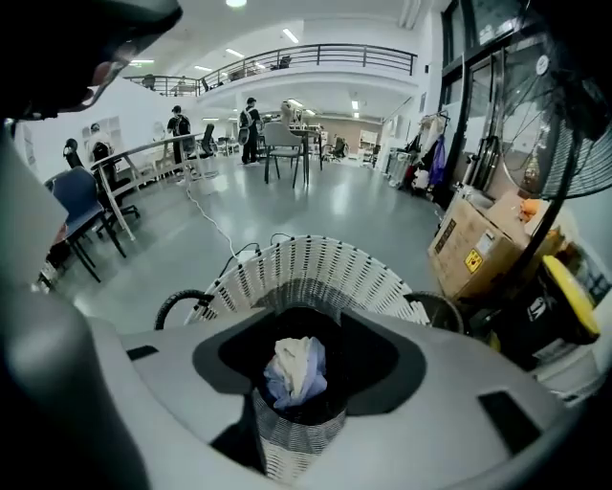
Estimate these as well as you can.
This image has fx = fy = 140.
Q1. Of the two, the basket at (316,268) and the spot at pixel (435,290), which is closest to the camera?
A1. the basket at (316,268)

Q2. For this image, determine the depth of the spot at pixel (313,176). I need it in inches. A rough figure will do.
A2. 98 in

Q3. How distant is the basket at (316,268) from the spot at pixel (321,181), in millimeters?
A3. 2162 mm

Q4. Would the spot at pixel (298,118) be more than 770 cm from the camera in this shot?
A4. no

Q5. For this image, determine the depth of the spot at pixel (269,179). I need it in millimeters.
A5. 2206 mm

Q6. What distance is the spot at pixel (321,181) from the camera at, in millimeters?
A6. 2286 mm

